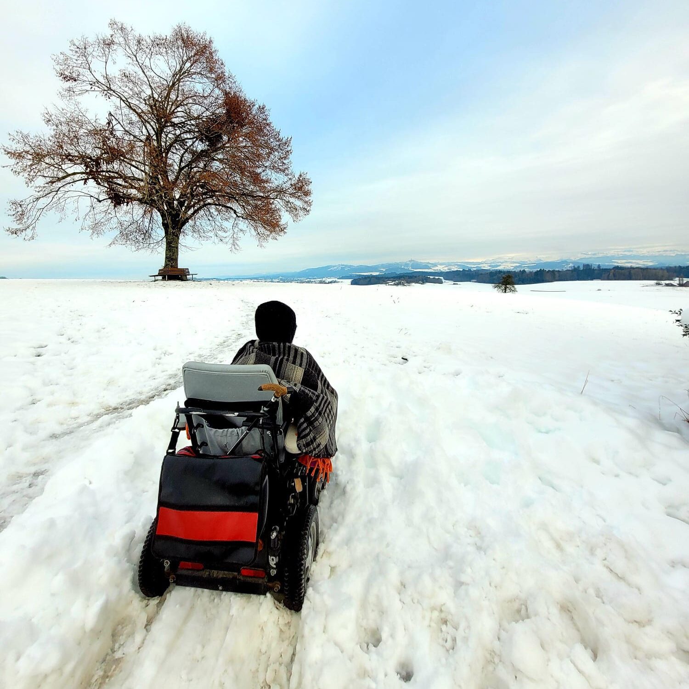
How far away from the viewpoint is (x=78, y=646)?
2.03 meters

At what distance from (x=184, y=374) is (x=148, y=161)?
17.7 meters

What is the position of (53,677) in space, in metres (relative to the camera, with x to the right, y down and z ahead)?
(-1.69, 1.93, 1.88)

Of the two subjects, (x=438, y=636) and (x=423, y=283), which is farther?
(x=423, y=283)

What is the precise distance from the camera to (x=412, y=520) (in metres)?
2.88

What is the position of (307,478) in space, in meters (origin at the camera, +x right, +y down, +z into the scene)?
(-0.31, 1.13, 2.74)

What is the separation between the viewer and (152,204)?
17016 mm

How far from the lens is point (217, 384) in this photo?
90.6 inches

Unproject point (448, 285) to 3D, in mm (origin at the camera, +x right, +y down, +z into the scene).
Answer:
(18494, -10456, 57781)

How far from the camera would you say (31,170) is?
47.5 feet

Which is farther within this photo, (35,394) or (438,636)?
(35,394)

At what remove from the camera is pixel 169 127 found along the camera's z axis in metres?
18.0

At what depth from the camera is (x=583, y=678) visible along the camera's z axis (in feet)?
5.83

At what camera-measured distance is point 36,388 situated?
200 inches

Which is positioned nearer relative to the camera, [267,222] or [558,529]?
[558,529]

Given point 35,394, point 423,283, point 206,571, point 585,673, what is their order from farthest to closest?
point 423,283, point 35,394, point 206,571, point 585,673

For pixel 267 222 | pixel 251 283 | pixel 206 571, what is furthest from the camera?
pixel 251 283

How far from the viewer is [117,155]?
15.1 m

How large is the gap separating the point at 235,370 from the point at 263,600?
1.71m

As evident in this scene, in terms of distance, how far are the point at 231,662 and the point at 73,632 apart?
1021 mm

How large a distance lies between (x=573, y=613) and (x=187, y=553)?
249cm

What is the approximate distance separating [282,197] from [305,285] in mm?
7769

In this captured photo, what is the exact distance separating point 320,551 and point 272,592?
1.57 feet
